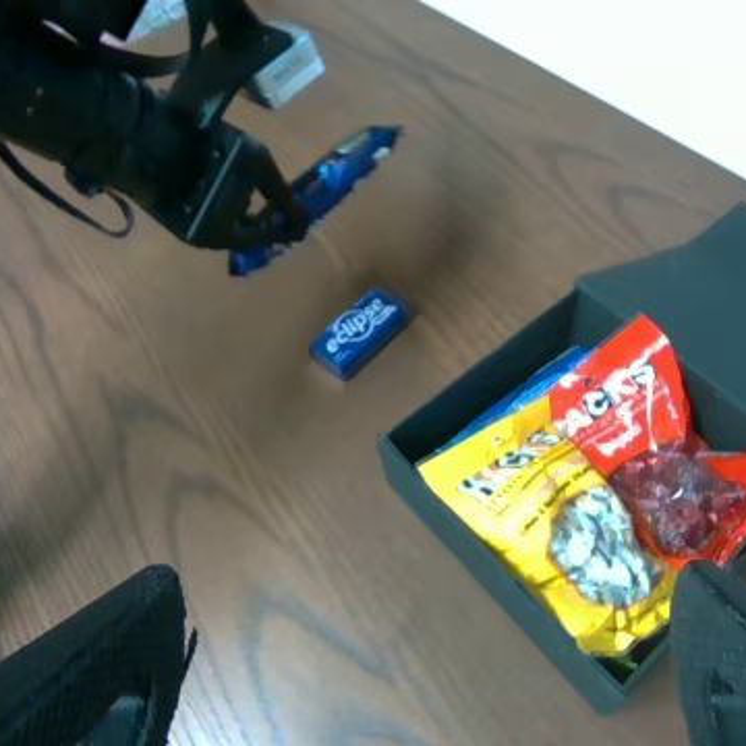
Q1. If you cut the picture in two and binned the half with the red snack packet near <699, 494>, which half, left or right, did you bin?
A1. Right.

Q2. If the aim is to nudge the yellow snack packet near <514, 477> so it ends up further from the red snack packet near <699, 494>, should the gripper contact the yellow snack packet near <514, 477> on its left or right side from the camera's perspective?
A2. Right.

